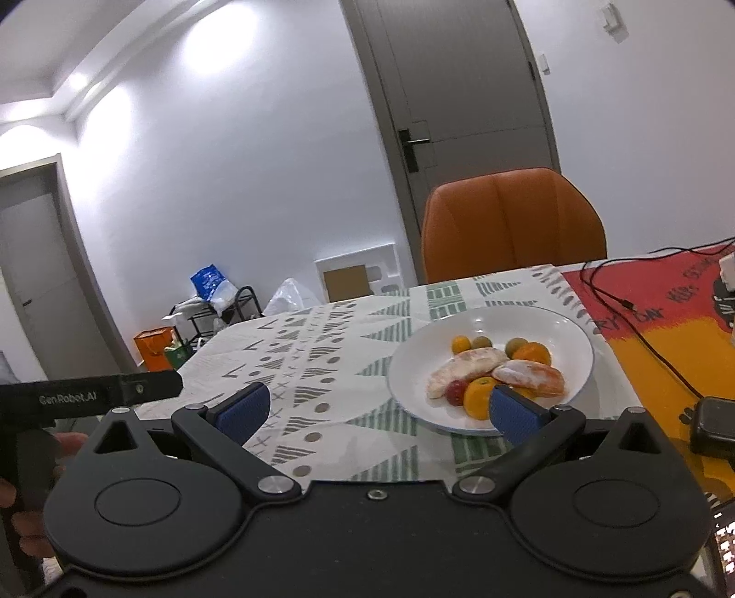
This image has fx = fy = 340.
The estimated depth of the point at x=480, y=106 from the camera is 145.6 cm.
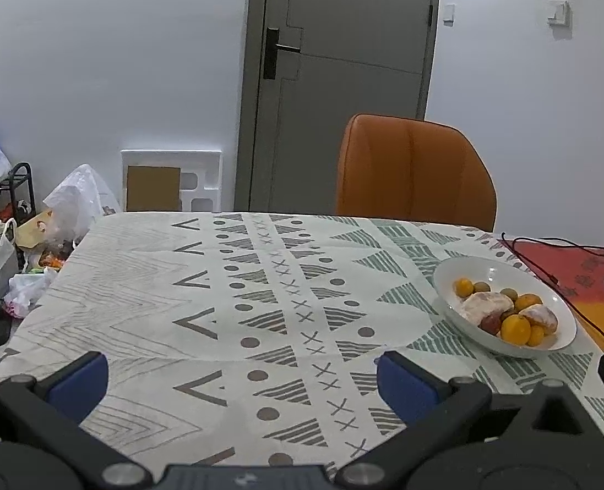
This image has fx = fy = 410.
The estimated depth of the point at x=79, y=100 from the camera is 153.2 cm.
